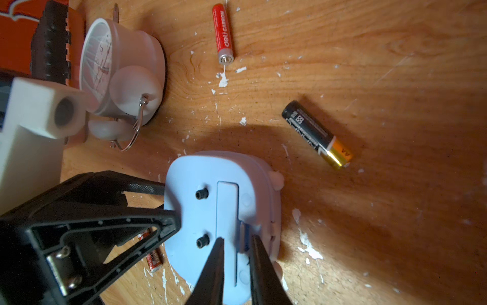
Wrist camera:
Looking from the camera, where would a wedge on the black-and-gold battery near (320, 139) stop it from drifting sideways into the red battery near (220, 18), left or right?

Left

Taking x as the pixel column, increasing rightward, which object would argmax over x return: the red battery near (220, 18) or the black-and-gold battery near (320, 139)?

The black-and-gold battery

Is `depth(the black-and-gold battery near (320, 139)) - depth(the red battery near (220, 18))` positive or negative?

Negative

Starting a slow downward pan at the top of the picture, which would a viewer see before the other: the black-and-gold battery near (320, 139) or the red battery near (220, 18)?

The red battery

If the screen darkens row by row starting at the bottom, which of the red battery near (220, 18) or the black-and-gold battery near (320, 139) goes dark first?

The black-and-gold battery

